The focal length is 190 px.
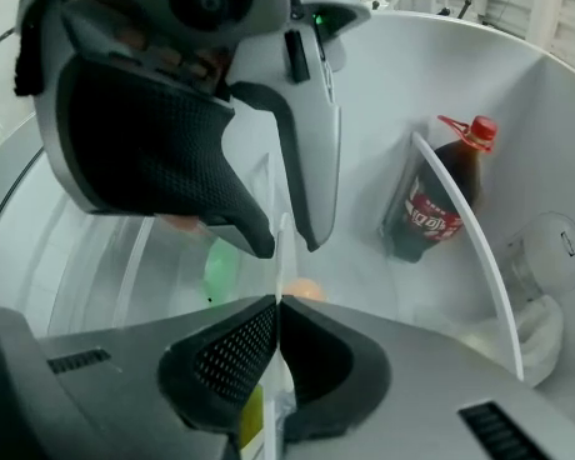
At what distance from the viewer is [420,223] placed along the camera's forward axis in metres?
0.264

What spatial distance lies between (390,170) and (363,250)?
217mm

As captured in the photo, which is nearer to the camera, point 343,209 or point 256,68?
point 256,68

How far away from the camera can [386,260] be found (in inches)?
16.48

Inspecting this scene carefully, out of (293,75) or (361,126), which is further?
(361,126)

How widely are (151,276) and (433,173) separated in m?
0.575

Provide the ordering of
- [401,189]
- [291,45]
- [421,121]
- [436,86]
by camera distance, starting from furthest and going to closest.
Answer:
[401,189] > [421,121] > [436,86] > [291,45]

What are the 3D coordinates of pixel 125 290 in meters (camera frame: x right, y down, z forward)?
(-0.188, 0.076, 0.179)

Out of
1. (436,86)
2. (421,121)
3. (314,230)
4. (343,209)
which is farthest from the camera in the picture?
(343,209)

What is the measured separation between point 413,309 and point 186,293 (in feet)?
1.748

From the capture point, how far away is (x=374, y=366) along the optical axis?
4.1 cm

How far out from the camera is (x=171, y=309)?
16.64 inches

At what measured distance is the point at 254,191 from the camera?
0.316 m

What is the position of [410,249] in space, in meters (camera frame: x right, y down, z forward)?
(0.237, 0.041, 0.334)

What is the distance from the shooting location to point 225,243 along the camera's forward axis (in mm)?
385

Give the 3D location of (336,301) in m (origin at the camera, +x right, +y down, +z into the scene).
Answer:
(0.108, 0.158, 0.404)

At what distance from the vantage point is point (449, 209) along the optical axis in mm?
205

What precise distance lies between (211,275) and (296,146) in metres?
0.316

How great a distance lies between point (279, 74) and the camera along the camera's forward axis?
0.070 m

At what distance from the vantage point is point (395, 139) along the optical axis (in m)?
0.227

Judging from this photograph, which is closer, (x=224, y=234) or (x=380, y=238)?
(x=224, y=234)

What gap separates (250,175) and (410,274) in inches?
15.79

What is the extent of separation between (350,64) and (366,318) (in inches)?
8.61
